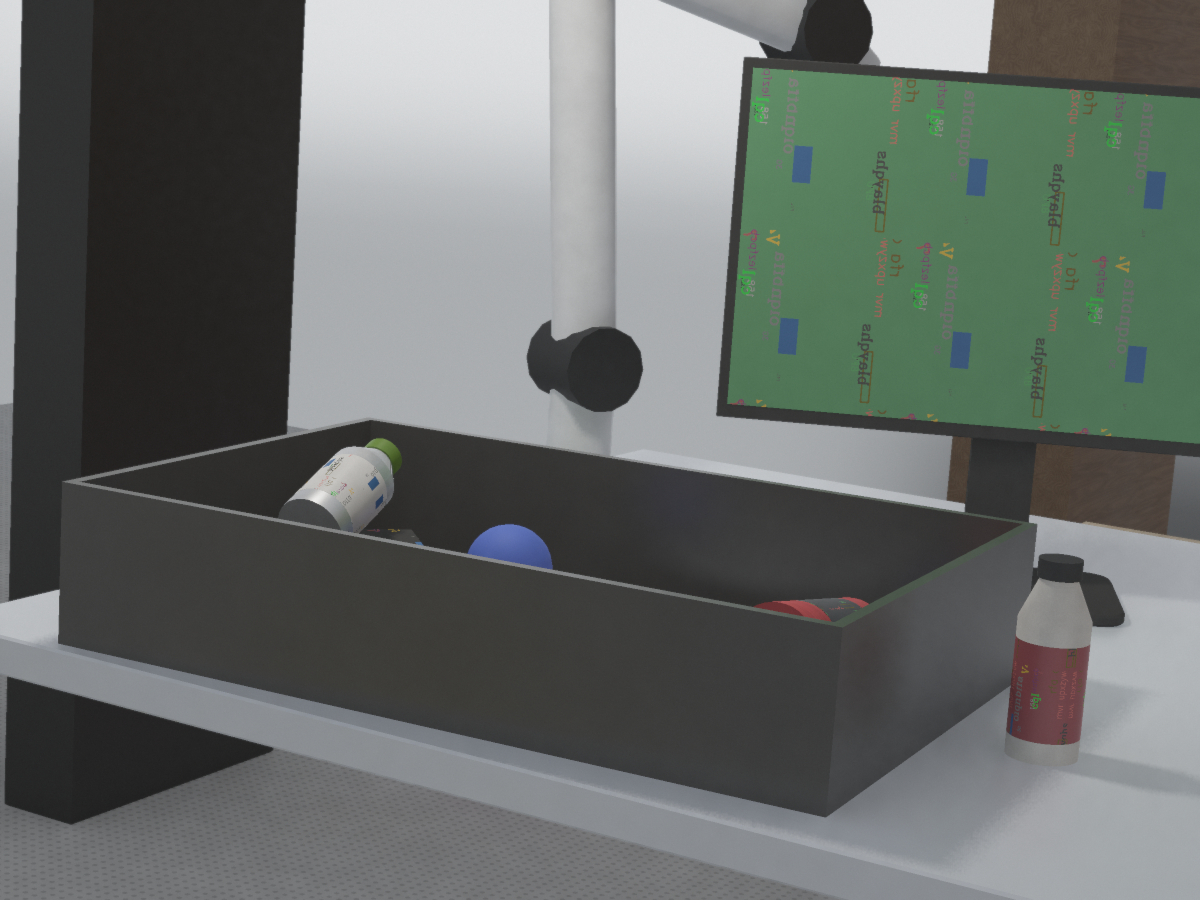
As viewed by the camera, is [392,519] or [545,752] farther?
[392,519]

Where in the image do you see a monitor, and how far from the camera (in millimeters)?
(967,265), 1977 millimeters

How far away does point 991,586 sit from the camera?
165.6 cm

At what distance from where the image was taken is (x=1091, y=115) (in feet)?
6.378

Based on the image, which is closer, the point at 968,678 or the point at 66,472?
the point at 968,678

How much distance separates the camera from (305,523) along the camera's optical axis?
1.651m

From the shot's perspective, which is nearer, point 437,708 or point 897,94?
point 437,708

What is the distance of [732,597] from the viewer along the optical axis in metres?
1.857

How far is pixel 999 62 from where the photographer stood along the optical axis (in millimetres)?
3848

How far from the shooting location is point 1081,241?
77.26 inches

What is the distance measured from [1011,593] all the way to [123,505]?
0.648m

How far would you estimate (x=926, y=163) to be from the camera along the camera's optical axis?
1.967 metres

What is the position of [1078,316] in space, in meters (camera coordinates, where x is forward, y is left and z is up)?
(1.973, -0.409, 0.114)

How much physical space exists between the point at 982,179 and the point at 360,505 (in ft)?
2.102

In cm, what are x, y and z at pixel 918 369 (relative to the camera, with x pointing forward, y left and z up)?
(199.7, -27.5, 7.0)

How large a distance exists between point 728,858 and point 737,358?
27.66 inches

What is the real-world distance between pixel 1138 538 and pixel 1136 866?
99.0 cm

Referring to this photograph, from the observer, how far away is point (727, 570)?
185.6 centimetres
